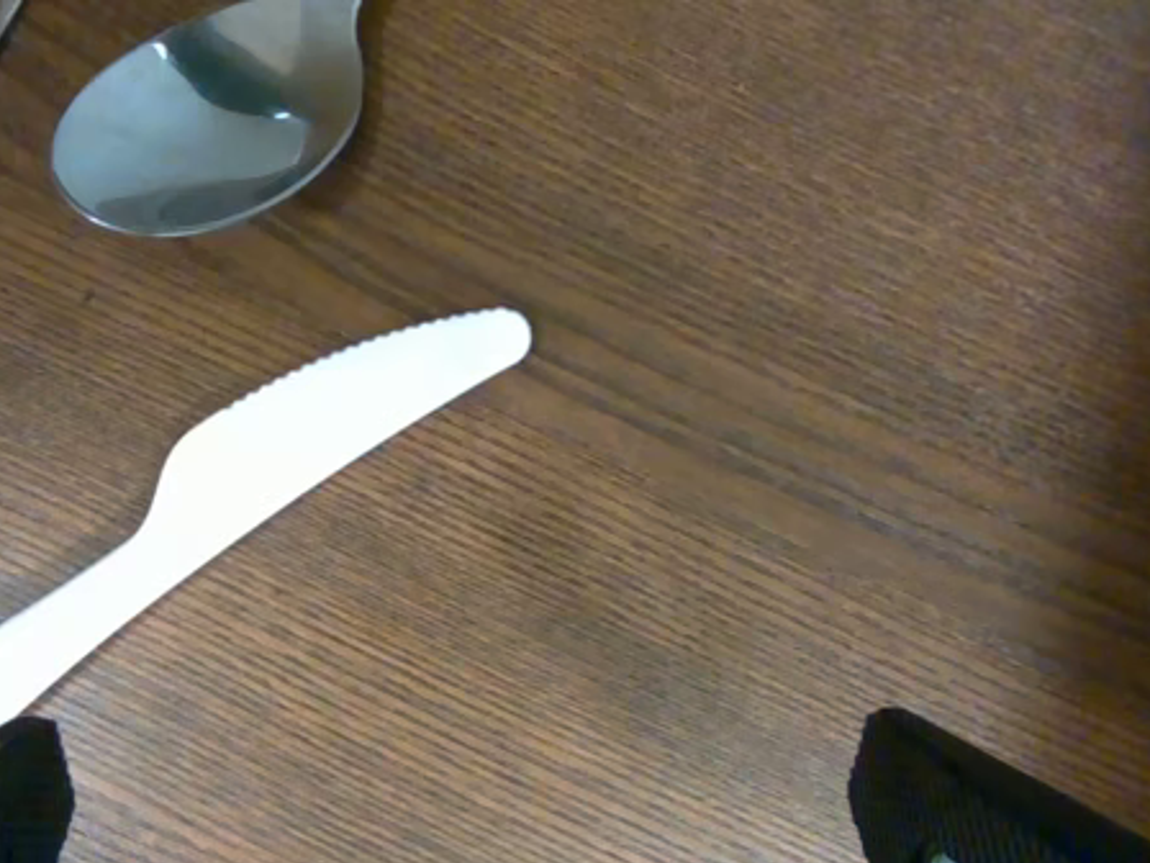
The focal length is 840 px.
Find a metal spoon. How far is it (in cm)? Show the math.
Location: (204, 127)
Endpoints: (56, 178), (360, 67)
Size in pixels = sqrt((360 - 56)^2 + (178 - 67)^2) = 324 px
True size ≈ 6.0 cm
Distance = focal length * true size / size in pixels = 840 * 6.0 / 324 = 15.6 cm
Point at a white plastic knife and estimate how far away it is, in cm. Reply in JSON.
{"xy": [296, 432], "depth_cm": 16.0}
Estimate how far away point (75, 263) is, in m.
0.17
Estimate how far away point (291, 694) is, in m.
0.16
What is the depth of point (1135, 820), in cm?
15.7
